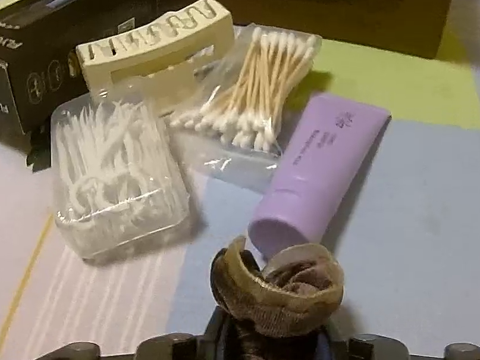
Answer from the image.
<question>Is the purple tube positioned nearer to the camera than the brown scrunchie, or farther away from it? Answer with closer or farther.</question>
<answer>Farther.</answer>
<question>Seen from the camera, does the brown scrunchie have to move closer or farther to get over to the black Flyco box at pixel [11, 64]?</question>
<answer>Farther.</answer>
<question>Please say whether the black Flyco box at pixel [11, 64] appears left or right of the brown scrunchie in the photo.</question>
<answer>Left.</answer>
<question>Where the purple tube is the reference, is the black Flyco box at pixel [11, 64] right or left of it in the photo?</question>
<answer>Left.</answer>
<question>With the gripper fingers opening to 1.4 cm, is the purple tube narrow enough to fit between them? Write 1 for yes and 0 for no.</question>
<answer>0</answer>
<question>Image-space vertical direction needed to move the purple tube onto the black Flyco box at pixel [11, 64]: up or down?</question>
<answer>Up.</answer>
